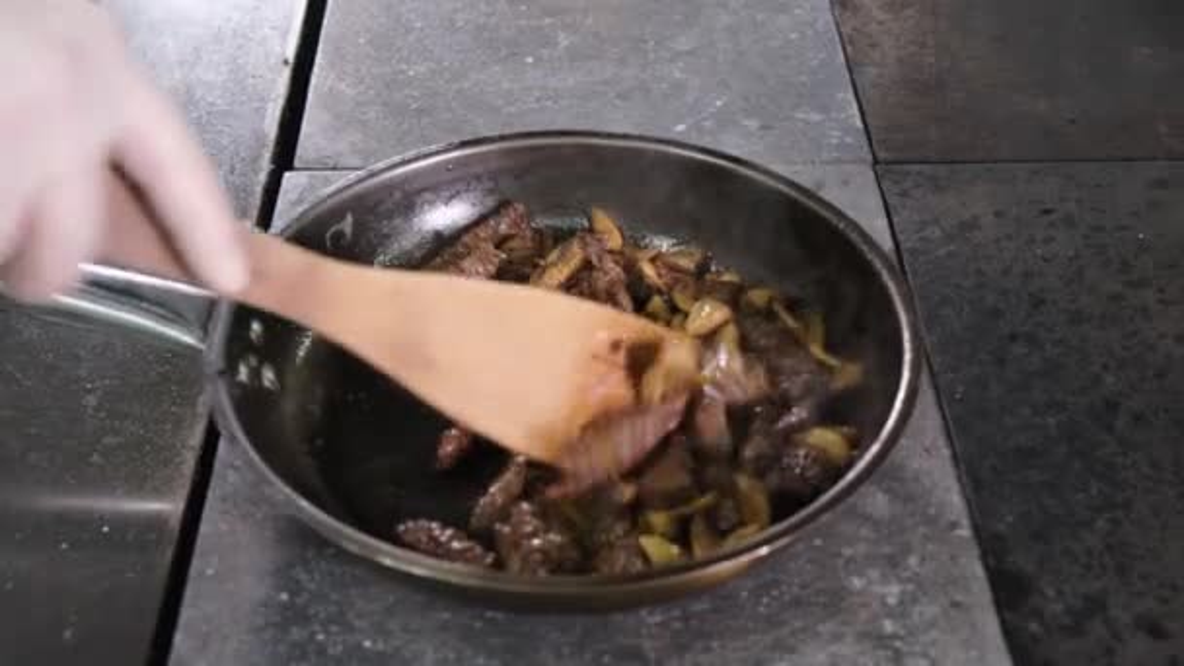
(1) Edge to edge, how wide is the browned meat strip at (616,444)? I need it in cm. Format: JSON
Solution: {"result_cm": 2}
(2) The pan handle at (143,304) — how wide is it in reality? I need it in cm. Format: JSON
Solution: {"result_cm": 2}
(3) what length is the browned meat strip at (616,444)
I need it in cm. Format: JSON
Solution: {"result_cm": 6}
